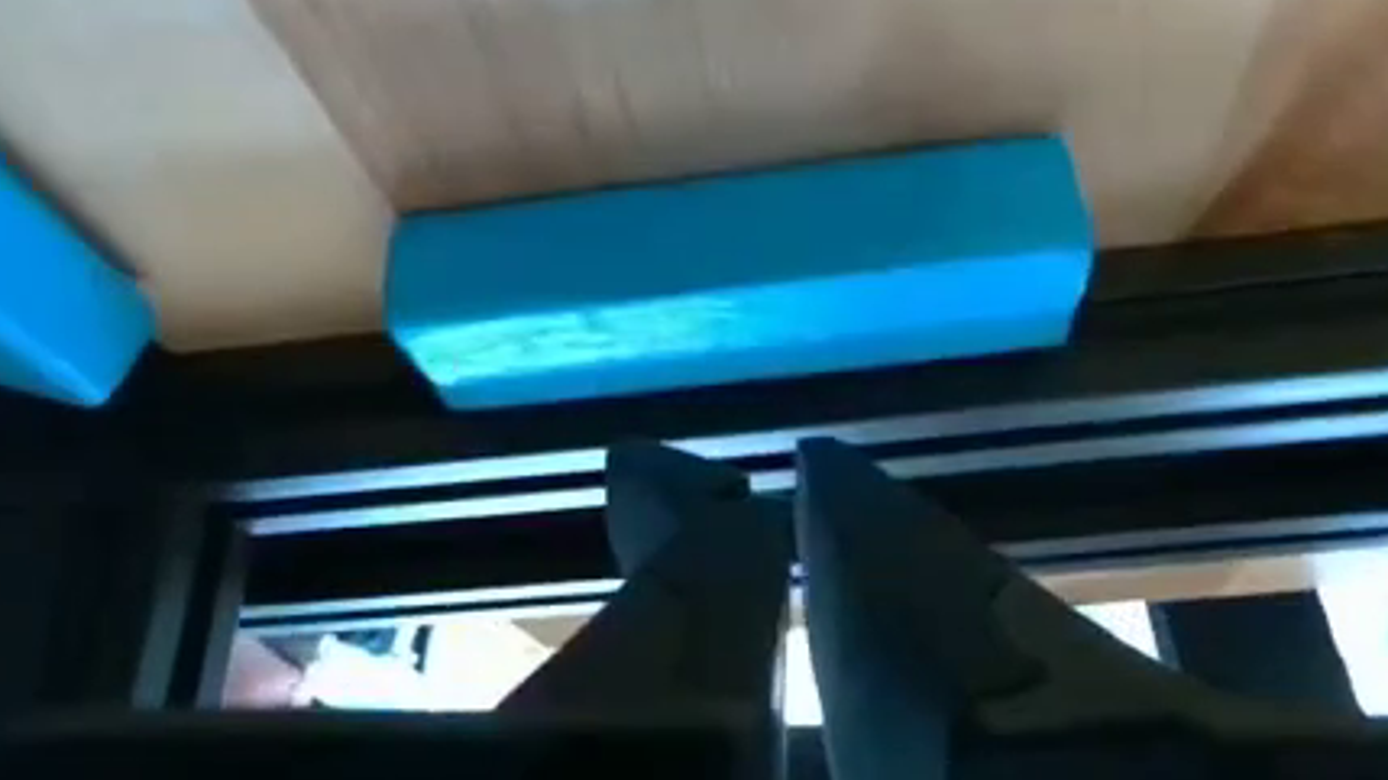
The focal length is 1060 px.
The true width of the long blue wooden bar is 25mm.
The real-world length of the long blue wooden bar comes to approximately 76mm.
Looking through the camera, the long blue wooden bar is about 112mm away.
